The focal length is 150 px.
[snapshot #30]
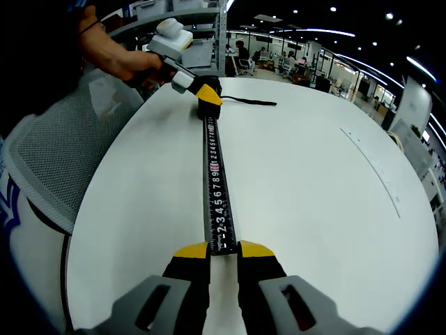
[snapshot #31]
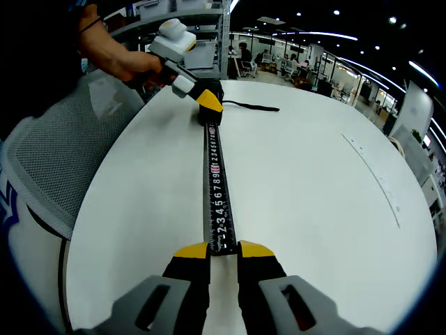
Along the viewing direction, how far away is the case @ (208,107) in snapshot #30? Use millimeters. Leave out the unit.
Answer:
264
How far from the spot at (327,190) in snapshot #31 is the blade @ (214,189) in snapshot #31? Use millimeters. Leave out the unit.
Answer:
165
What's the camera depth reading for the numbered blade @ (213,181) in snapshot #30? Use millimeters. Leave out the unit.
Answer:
169
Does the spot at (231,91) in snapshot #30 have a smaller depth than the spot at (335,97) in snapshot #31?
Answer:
Yes
